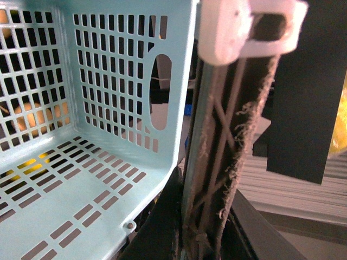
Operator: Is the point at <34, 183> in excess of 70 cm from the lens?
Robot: no
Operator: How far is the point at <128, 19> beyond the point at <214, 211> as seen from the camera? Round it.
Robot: 19 cm
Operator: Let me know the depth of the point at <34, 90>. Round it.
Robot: 30 cm
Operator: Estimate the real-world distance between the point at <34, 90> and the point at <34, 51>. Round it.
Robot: 5 cm
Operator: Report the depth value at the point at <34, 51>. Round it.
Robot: 29 cm
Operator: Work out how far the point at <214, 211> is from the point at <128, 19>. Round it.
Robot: 26 cm
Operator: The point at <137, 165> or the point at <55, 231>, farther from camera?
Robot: the point at <137, 165>
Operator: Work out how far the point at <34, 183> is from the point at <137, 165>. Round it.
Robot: 14 cm
